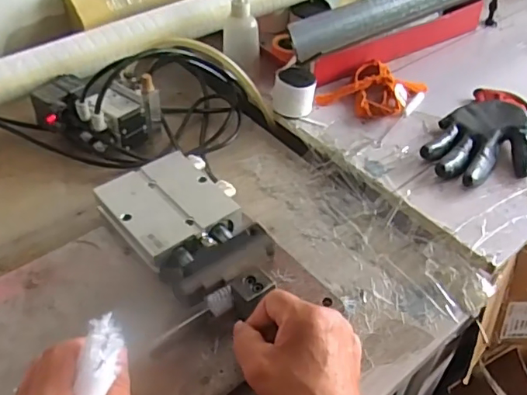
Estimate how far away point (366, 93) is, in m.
0.681
